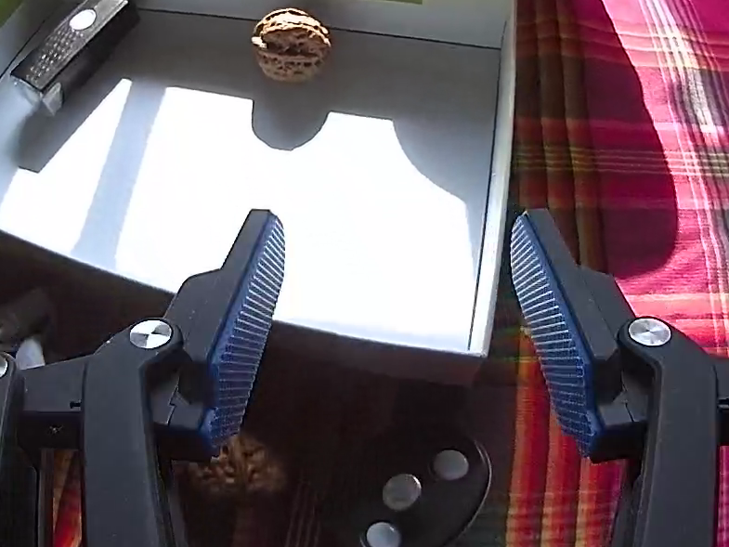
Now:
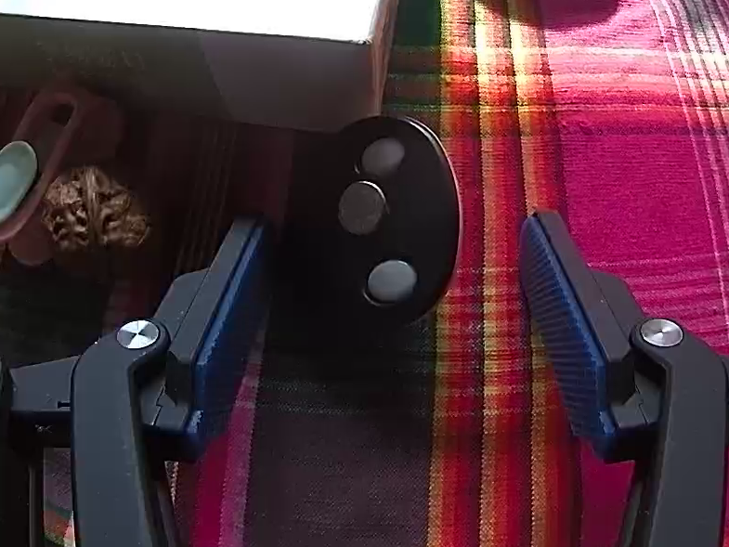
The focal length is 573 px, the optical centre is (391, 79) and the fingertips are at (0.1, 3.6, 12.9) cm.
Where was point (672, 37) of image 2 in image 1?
[717, 278]
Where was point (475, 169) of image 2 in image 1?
[544, 415]
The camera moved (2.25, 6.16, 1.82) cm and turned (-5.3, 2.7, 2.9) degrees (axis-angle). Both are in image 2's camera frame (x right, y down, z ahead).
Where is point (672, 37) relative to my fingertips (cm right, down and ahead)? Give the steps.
In image 1: (717, 278)
Lens distortion: too large to triangulate
Depth by eye ≈ 16.2 cm
Right of the camera ≈ 8.7 cm
Down from the camera ≈ -1.3 cm
From the fingertips = (right, down, depth) - fingertips = (8.7, -1.3, 16.2) - (0.1, 3.6, 12.9) = (8.6, -4.9, 3.3) cm
Would the fingertips close on that exact spot? no
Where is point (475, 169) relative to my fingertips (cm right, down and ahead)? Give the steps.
In image 1: (544, 415)
Lens distortion: too large to triangulate
Depth by eye ≈ 13.6 cm
Right of the camera = (x - centre x) × depth / focal length = (475 - 391) × 13.6 / 573 = 2.0 cm
Down from the camera = (y - centre y) × depth / focal length = (169 - 79) × 13.6 / 573 = 2.1 cm
From the fingertips = (right, down, depth) - fingertips = (2.0, 2.1, 13.6) - (0.1, 3.6, 12.9) = (1.9, -1.5, 0.7) cm
Would the fingertips close on that exact spot? maybe
